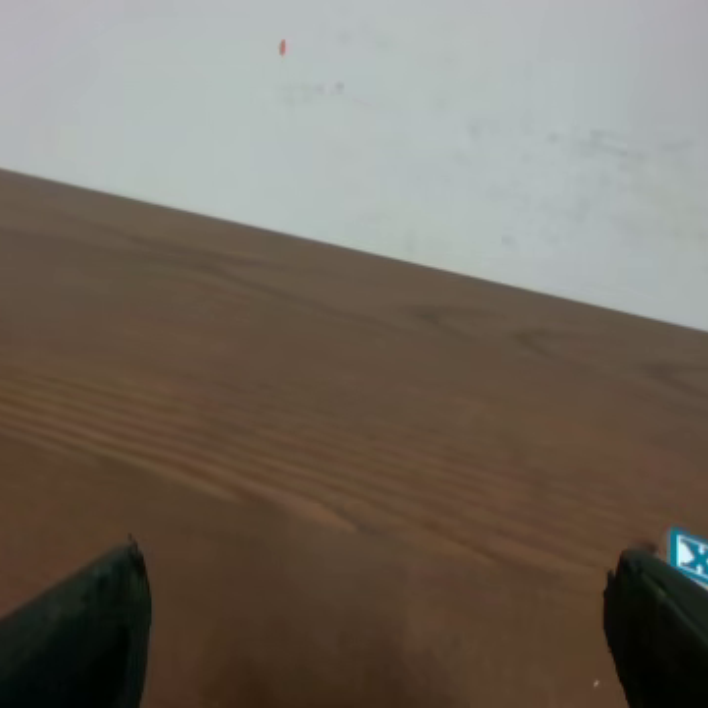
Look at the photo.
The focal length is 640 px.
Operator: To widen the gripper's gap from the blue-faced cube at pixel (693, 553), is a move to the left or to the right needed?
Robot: left
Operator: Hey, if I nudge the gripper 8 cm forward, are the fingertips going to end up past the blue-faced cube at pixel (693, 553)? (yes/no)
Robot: no
